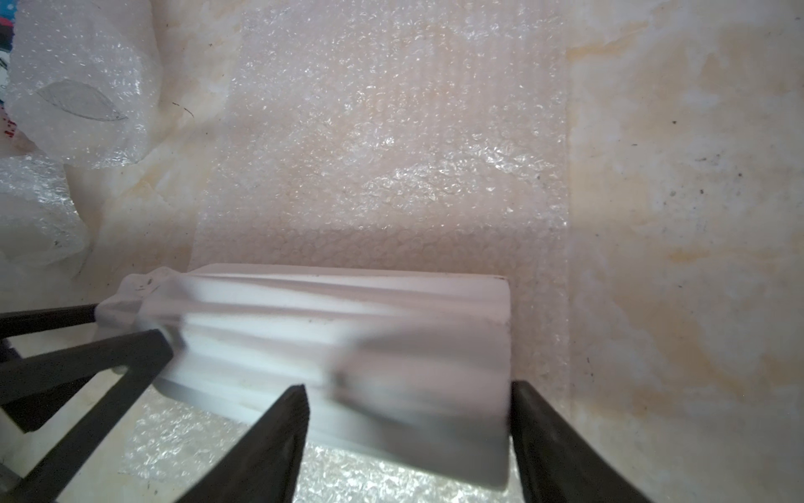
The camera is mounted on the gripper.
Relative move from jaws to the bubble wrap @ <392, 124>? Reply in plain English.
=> Roughly 1.2 cm to the left, 6.9 cm up and 17.8 cm forward.
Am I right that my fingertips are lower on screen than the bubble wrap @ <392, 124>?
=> Yes.
